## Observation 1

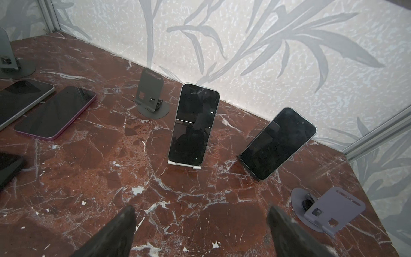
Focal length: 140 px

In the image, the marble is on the left.
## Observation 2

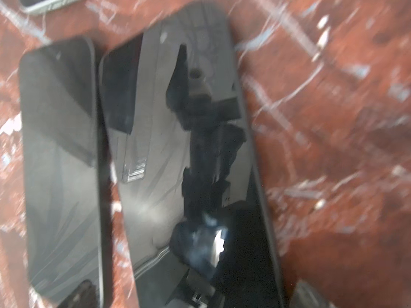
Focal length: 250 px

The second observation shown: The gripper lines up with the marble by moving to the right.
